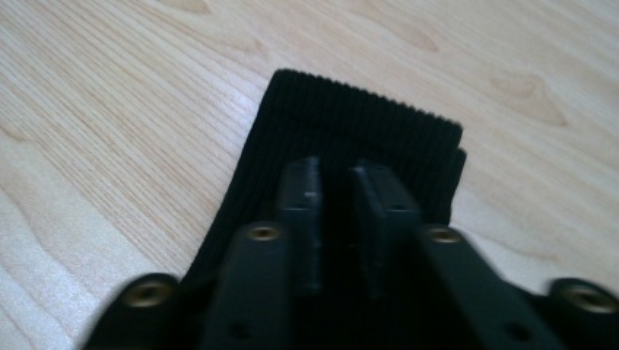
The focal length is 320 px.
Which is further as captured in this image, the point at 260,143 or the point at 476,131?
the point at 476,131

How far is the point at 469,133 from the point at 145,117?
0.136 m

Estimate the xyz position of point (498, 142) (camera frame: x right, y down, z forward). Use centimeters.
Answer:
(8.2, -1.4, 13.6)

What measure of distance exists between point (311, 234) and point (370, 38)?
11.5cm

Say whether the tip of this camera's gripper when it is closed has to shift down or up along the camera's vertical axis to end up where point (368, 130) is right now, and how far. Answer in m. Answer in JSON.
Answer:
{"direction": "up", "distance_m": 0.022}

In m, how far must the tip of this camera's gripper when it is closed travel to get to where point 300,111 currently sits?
0.032

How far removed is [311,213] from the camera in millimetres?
74

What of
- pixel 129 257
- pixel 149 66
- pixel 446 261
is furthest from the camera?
pixel 149 66

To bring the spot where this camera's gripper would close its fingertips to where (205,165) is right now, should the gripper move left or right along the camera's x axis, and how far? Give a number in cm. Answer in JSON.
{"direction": "left", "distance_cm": 4.9}

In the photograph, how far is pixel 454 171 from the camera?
0.356ft

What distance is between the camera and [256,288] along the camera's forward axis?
5.4cm

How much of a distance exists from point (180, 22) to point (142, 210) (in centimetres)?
9.1

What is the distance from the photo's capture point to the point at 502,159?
13.3 centimetres

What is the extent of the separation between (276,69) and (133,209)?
8.2 cm

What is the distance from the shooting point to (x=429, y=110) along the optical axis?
0.140 meters

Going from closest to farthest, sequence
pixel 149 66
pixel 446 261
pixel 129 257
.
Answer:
pixel 446 261
pixel 129 257
pixel 149 66

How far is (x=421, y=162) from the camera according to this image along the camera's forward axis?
0.349 ft

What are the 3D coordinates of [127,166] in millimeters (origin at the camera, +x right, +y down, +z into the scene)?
(-69, -3, 119)

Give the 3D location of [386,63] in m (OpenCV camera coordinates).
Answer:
(0.036, -0.052, 0.147)

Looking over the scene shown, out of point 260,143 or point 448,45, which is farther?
point 448,45

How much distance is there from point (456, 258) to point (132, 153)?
116 millimetres

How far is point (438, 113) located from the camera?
0.139 meters

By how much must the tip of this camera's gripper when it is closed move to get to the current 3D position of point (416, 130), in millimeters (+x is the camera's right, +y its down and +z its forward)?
(30, -22, 1)

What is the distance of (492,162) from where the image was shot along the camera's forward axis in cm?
13.2

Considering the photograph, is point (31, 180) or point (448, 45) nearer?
point (31, 180)

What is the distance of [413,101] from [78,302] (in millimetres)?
147

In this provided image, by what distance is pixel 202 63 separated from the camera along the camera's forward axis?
0.458 ft
